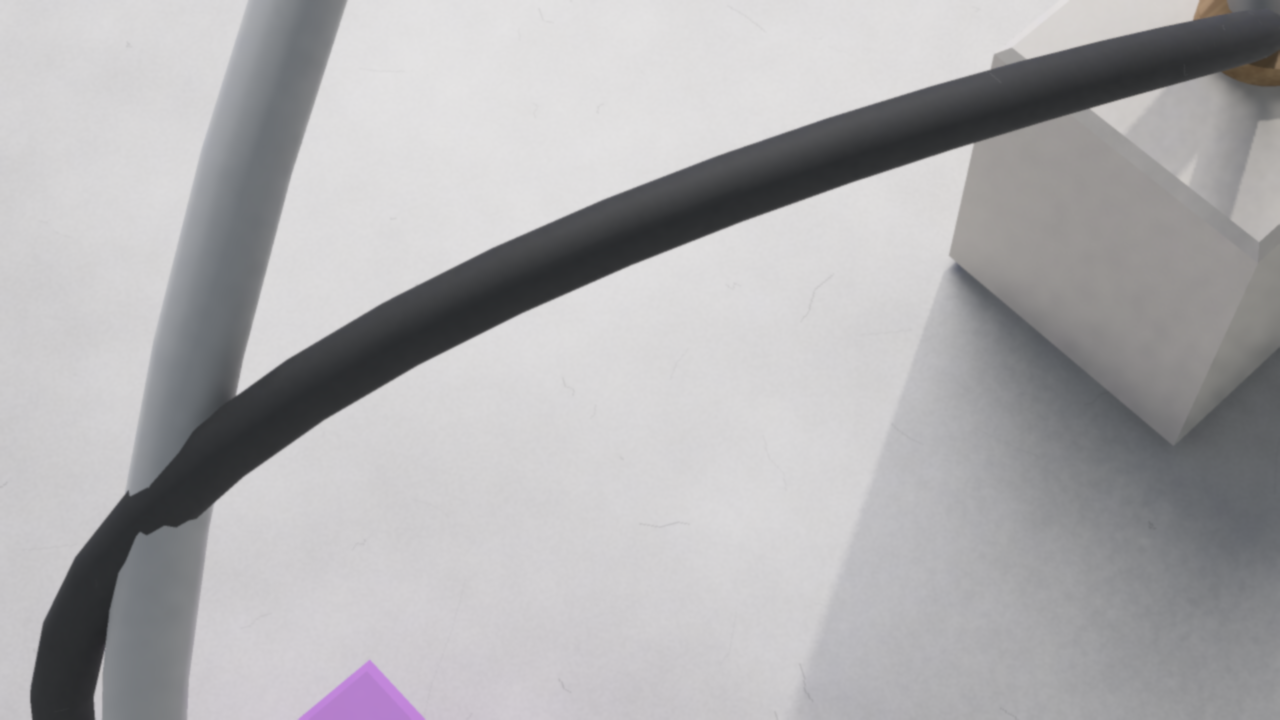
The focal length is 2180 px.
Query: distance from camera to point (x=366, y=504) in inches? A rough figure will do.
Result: Approximately 16 in
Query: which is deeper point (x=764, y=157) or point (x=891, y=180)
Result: Point (x=891, y=180)
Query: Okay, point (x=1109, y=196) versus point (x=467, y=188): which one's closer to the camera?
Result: Point (x=1109, y=196)
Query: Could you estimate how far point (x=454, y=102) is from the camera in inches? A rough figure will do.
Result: Approximately 18 in
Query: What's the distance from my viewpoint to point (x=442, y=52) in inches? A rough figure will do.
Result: Approximately 18 in
